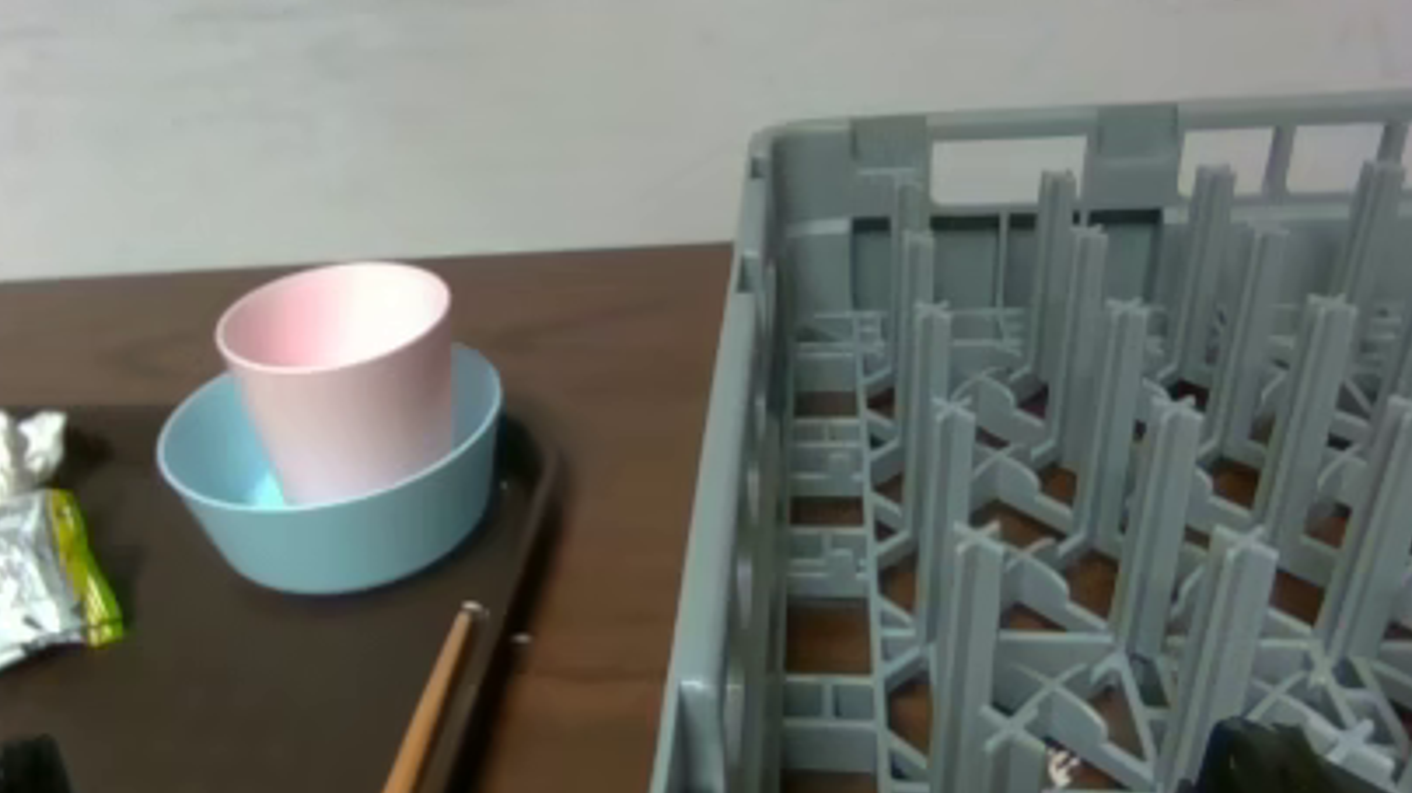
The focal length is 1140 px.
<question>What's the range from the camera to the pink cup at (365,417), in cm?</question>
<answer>The pink cup at (365,417) sits about 35.0 centimeters away.</answer>
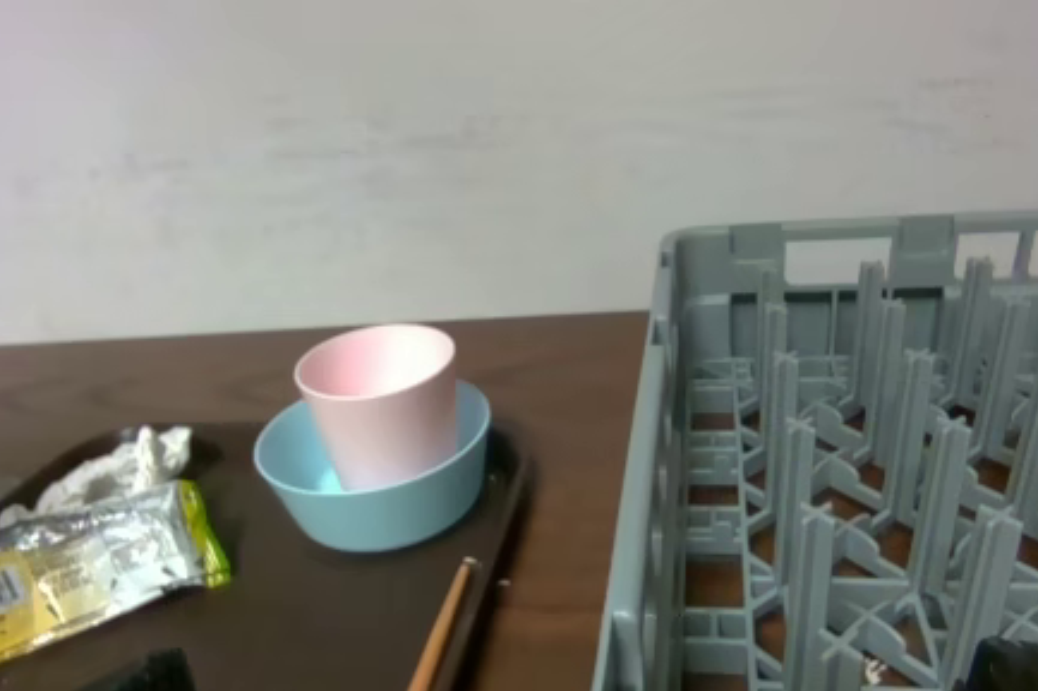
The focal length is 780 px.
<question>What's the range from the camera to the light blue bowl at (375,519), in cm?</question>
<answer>The light blue bowl at (375,519) sits about 36.0 centimeters away.</answer>
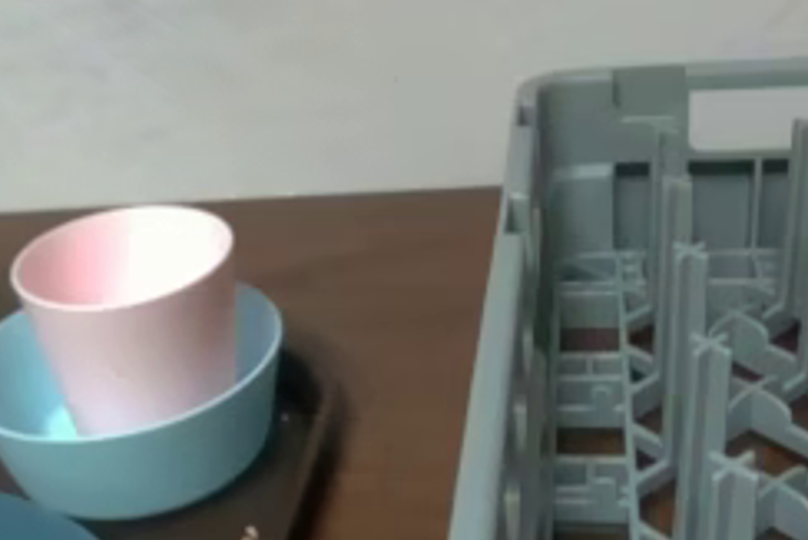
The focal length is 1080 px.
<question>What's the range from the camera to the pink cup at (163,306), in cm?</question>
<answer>The pink cup at (163,306) sits about 34.3 centimeters away.</answer>
